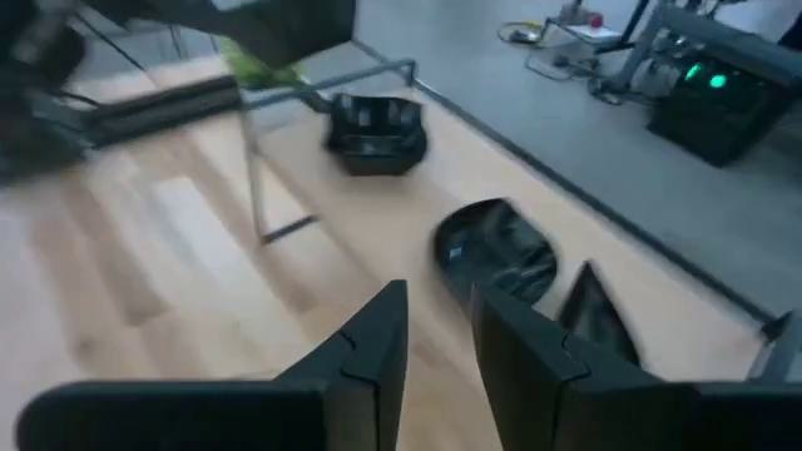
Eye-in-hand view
**Question:** Before I do anything, I need to know how wide the squarish plate is.
**Answer:** approx. 8.5 cm

**Question:** Estimate how far from the lens the squarish plate is.
**Answer:** approx. 36.2 cm

